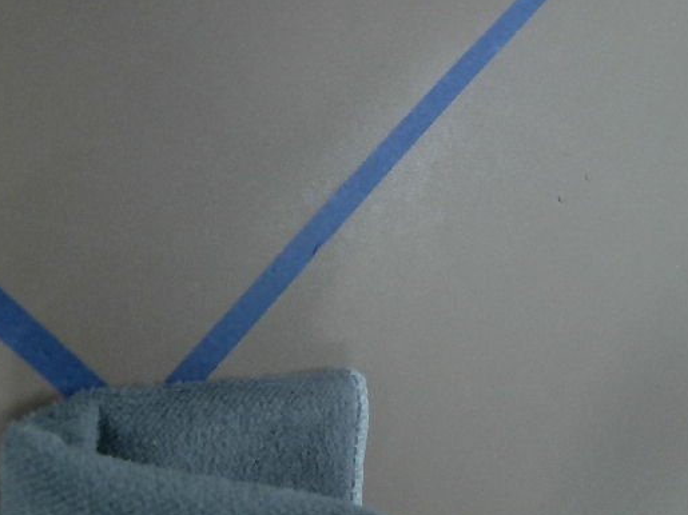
> Given the spot at pixel x=476, y=298 and the spot at pixel x=90, y=252, return the one closer to the camera.
the spot at pixel x=90, y=252
> The spot at pixel x=338, y=48 and the spot at pixel x=135, y=59: which of them is farther from the lens?
the spot at pixel x=338, y=48
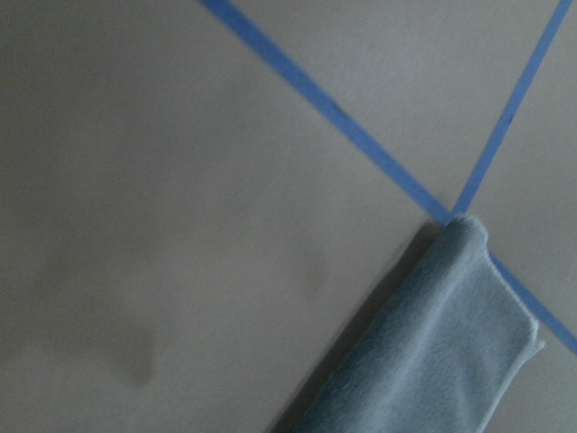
> Given the spot at pixel x=421, y=156 and the spot at pixel x=169, y=375, return the one closer to the camera.
the spot at pixel x=169, y=375
> The spot at pixel x=283, y=363 and the spot at pixel x=75, y=243: which of them is farther from the lens?
the spot at pixel x=283, y=363
